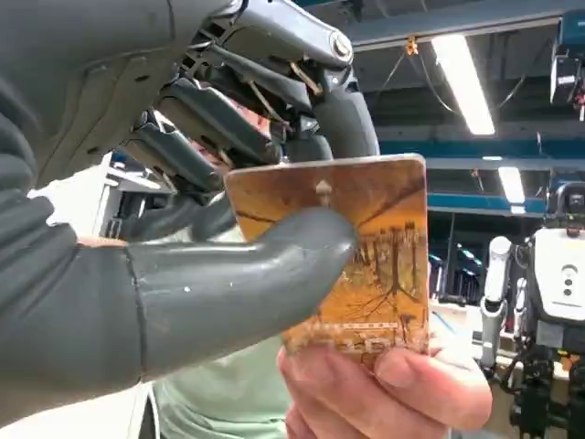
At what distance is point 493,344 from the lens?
1.712 meters

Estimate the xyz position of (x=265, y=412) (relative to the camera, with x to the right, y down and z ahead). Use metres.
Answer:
(-0.048, 0.356, 0.723)

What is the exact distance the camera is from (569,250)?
1516 mm

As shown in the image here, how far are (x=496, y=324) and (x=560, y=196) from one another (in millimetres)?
646

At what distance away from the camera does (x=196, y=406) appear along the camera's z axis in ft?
2.342

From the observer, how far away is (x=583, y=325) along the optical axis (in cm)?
144.6

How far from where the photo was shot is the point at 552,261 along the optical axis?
153.6cm

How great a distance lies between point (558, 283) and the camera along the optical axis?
150.4 cm

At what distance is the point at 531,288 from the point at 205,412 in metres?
1.460

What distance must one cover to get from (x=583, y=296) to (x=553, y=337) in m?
0.212

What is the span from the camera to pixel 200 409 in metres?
0.713

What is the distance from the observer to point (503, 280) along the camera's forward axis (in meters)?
1.719

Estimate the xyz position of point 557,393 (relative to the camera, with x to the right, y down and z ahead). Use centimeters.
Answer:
(110.0, 72.6, 151.0)

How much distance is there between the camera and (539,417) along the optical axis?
59.29 inches

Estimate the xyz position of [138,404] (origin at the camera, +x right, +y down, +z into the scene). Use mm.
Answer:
(-213, 259, 565)
